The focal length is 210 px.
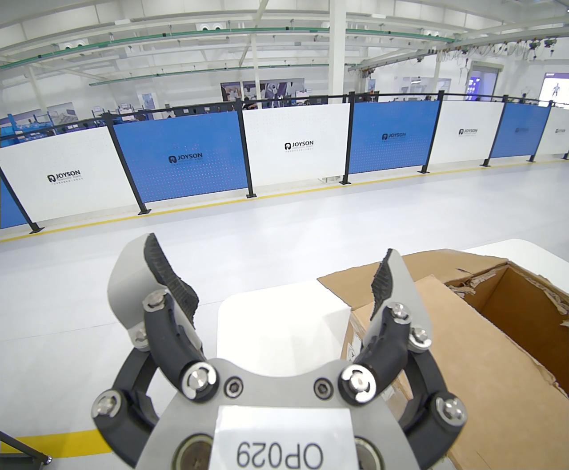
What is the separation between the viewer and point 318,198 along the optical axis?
9.003 ft

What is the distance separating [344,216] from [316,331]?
6.626ft

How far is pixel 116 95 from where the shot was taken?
7.07m

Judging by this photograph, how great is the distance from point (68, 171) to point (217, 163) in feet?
5.70

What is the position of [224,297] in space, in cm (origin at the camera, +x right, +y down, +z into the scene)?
(-35.7, 39.3, 146.0)

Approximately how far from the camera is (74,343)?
1.19 m

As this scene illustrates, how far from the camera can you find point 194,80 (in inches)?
289.44

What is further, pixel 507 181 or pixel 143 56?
pixel 143 56

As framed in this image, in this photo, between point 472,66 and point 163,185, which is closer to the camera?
point 163,185

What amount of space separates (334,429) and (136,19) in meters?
9.55

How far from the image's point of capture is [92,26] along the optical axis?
5454 millimetres

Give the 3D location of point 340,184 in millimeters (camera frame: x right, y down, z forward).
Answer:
(937, -809, 3113)

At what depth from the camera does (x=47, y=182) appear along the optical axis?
2346mm

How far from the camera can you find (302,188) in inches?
121.07

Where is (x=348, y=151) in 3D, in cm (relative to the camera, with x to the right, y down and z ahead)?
(100.5, -123.8, 294.9)

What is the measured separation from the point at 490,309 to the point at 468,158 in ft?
14.47

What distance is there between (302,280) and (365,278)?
1.22 meters

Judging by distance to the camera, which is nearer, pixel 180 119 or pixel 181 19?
pixel 180 119

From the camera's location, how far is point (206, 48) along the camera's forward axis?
6910mm

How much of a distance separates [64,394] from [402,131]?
13.758ft

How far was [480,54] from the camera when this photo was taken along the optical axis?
6.87m
